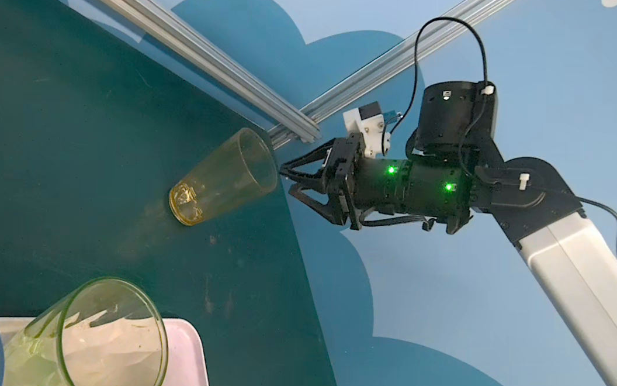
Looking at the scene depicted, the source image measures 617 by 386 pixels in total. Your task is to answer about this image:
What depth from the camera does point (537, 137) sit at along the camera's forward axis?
738mm

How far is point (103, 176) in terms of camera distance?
0.43 metres

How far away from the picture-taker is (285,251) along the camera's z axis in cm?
77.0

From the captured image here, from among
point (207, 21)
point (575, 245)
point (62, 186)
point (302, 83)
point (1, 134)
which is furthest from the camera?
point (302, 83)

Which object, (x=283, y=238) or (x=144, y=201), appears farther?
(x=283, y=238)

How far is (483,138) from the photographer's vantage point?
1.506ft

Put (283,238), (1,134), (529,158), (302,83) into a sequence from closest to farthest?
(1,134) → (529,158) → (283,238) → (302,83)

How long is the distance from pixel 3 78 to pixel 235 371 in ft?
1.41

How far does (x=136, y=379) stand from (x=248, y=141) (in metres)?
0.33

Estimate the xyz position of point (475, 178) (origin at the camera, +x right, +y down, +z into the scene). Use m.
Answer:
(0.160, -0.009, 0.450)

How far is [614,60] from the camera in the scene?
717 millimetres

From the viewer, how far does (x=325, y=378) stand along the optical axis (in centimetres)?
72.0

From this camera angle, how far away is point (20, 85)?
377 millimetres

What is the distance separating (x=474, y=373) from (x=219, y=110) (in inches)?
24.37

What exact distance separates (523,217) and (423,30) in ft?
1.62

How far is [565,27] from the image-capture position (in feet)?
2.46

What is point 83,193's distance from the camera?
0.40 meters

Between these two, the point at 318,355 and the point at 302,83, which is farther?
the point at 302,83

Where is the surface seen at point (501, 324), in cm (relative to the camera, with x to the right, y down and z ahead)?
(30.4, 20.7, 70.9)

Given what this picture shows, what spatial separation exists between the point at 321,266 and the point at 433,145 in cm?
43.9

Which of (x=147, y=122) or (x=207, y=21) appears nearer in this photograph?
(x=147, y=122)

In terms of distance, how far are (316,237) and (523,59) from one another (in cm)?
44.3

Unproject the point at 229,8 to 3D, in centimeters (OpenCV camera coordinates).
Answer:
(-12.9, -26.0, 62.7)
